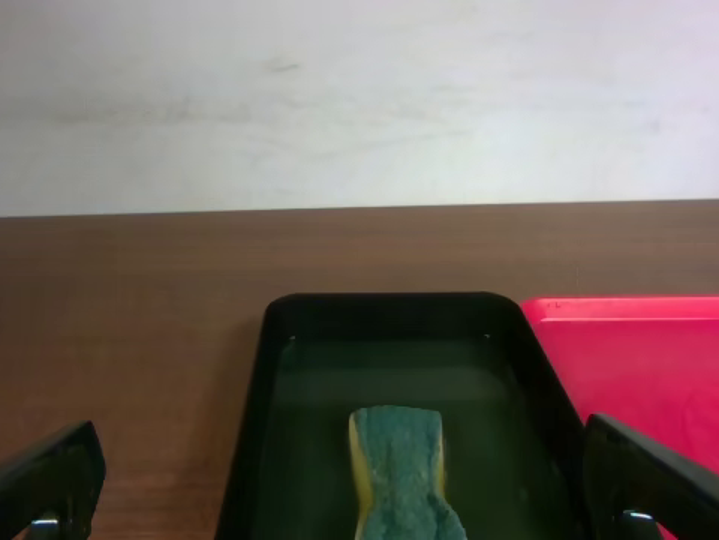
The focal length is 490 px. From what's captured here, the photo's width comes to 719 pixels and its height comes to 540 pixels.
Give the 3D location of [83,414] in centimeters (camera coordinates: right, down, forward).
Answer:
(-18.5, 9.7, 31.7)

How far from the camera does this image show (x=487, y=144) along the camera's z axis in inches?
23.31

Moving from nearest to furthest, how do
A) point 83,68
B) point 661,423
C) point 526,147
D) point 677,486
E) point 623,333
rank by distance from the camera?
point 677,486, point 661,423, point 623,333, point 83,68, point 526,147

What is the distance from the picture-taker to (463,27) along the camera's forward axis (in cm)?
52.4

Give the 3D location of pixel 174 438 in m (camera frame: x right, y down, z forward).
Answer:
(-0.117, 0.106, 0.303)

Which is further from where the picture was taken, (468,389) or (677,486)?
(468,389)

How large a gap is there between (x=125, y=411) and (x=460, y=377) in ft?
0.76

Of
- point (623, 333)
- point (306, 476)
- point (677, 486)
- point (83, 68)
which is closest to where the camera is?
point (677, 486)

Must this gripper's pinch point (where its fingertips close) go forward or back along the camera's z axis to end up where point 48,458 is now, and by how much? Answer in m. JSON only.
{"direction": "back", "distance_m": 0.018}

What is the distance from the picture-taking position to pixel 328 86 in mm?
544

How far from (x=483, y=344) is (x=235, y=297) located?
220 millimetres

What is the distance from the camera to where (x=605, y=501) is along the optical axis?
8.8 centimetres

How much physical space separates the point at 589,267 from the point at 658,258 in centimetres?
8.1

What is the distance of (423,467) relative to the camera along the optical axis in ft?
0.83

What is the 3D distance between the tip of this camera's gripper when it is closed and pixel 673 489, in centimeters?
5.5

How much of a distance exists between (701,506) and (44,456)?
0.319 feet

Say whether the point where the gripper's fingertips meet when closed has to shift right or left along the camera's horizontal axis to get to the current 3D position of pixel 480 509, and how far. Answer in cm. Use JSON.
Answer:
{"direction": "right", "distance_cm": 6.8}

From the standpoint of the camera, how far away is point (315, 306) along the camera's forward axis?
0.37 m

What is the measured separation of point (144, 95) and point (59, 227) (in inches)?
7.56

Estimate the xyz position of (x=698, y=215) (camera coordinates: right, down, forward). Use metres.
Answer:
(0.418, -0.067, 0.607)

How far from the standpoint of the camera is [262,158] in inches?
22.89

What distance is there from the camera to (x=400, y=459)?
0.26 meters

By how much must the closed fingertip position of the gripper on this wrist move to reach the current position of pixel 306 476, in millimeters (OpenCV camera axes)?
(-27, 84, 181)

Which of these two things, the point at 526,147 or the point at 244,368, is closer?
the point at 244,368

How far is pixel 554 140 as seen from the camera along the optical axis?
23.42 inches

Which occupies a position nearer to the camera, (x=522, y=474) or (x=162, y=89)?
(x=522, y=474)

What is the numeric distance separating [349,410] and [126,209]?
43.6 centimetres
